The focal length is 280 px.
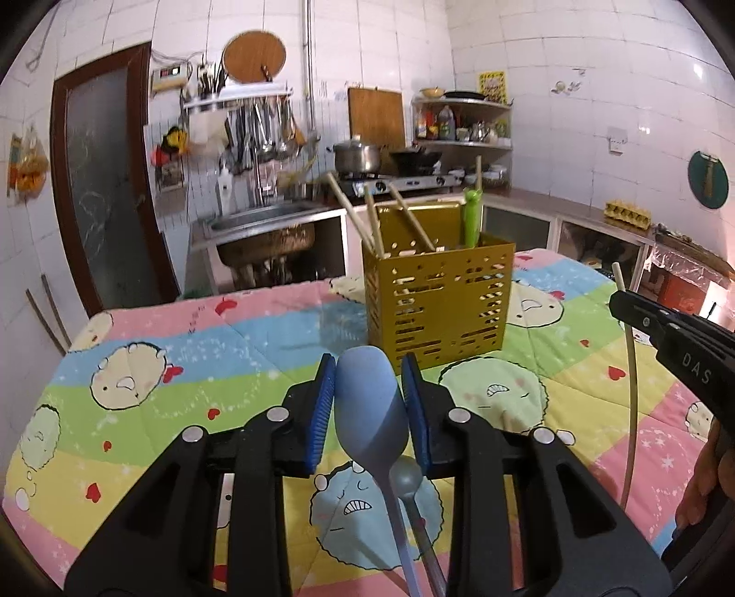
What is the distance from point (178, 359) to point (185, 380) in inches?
1.98

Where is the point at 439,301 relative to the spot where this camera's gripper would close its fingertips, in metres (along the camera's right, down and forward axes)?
(0.070, -0.026, 0.138)

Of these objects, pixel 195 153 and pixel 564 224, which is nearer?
pixel 195 153

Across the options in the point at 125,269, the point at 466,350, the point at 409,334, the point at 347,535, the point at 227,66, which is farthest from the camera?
the point at 125,269

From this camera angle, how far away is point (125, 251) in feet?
3.632

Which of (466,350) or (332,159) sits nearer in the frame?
(466,350)

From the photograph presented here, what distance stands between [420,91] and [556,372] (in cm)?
219.3

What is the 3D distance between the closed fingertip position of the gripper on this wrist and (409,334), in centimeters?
15.2

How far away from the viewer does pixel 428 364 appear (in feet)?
0.976

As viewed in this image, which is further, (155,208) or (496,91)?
(496,91)

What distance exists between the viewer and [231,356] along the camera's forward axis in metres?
0.320

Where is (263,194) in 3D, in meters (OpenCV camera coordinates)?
(-0.560, -0.530, 1.403)

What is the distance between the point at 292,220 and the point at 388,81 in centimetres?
139.4

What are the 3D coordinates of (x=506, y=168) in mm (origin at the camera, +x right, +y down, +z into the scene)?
(1037, -926, 1802)

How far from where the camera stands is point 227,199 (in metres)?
1.291

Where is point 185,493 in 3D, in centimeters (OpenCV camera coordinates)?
(-4.1, 4.5, 4.2)

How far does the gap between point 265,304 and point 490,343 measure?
327mm

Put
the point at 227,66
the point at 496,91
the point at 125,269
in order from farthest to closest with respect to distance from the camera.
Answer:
the point at 496,91, the point at 125,269, the point at 227,66

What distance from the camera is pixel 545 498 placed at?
0.135ft

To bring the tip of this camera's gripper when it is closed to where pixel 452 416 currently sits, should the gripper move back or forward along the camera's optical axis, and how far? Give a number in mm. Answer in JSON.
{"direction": "back", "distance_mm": 57}

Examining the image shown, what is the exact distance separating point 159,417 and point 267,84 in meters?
1.614

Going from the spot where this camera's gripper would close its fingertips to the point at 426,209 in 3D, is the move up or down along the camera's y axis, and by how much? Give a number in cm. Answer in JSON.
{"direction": "up", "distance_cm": 12.9}

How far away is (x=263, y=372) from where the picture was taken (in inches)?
11.71

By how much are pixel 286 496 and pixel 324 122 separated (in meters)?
1.755

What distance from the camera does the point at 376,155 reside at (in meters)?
1.323

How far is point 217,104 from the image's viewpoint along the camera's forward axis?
104.7 cm

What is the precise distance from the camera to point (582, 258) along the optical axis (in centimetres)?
124.4
